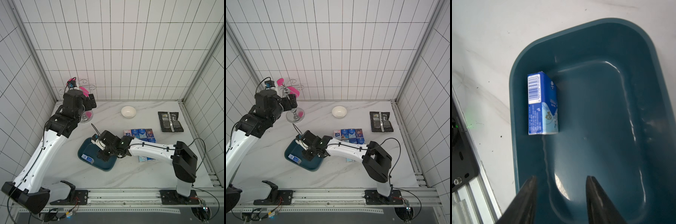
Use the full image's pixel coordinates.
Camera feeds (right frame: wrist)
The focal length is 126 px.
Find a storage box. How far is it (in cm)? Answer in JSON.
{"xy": [658, 108], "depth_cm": 12.6}
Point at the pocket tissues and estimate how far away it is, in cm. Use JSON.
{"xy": [542, 104], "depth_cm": 15.6}
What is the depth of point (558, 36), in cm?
14.8
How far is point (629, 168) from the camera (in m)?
0.17
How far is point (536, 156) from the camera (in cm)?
18.2
